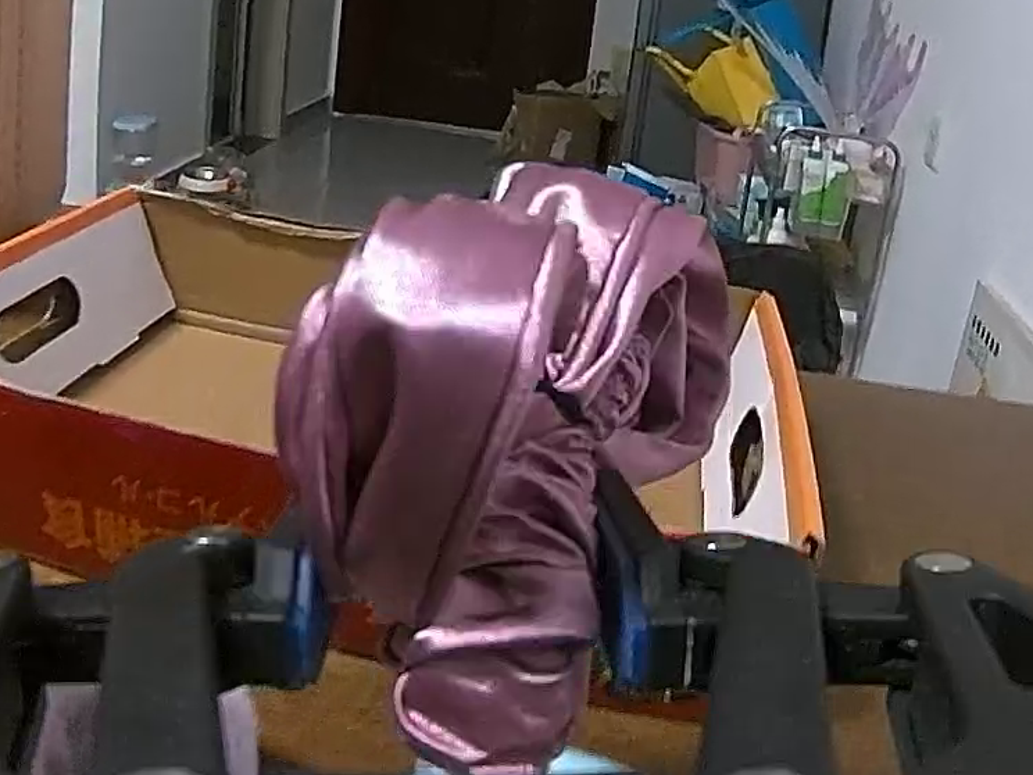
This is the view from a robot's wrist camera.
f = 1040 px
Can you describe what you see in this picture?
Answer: My gripper is holding a bunched, shiny purple cloth in front of an open cardboard box with red and orange sides, with a dark door and a cluttered cart in the room behind.
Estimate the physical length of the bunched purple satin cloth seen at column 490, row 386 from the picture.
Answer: About 57 millimeters.
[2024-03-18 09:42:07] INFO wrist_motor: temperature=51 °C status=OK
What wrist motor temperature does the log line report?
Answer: 51 °C
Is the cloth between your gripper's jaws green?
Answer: No, the cloth is purple.
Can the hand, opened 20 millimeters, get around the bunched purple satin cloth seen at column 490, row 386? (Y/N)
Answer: N.
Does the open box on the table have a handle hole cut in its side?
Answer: Yes, there are handle holes cut in its white inner sides.
